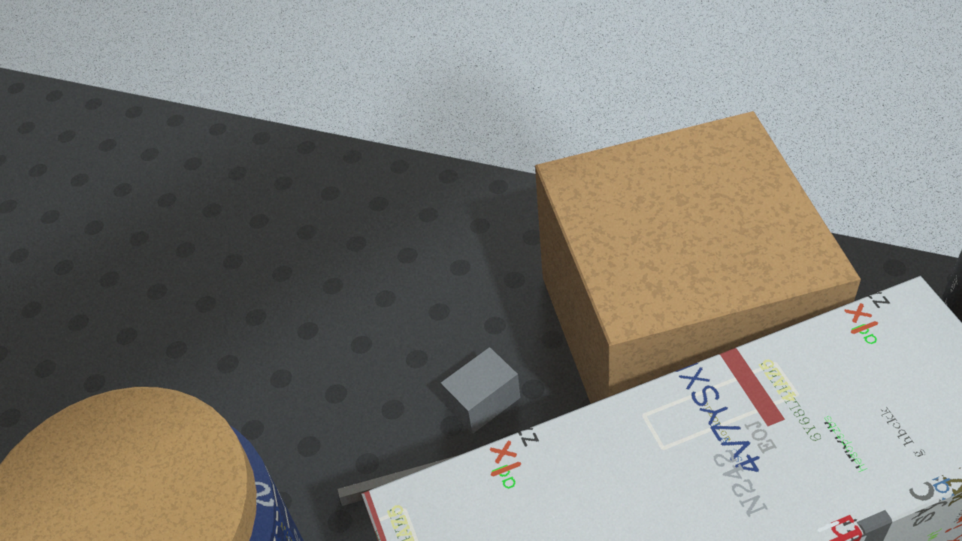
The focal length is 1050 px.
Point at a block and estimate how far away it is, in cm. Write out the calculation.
Location: (481, 390)
Edges: (452, 411), (510, 367)
Apparent span = sqrt((510 - 452)**2 + (411 - 367)**2) = 73 px
True span ~ 3.0 cm
Distance = focal length * true span / apparent span = 1050 * 3.0 / 73 = 43.2 cm
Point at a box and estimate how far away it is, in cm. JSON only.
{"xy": [681, 251], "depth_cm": 38.3}
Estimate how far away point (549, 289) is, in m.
0.465
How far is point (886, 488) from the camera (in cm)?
31.6
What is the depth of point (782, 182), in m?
0.400
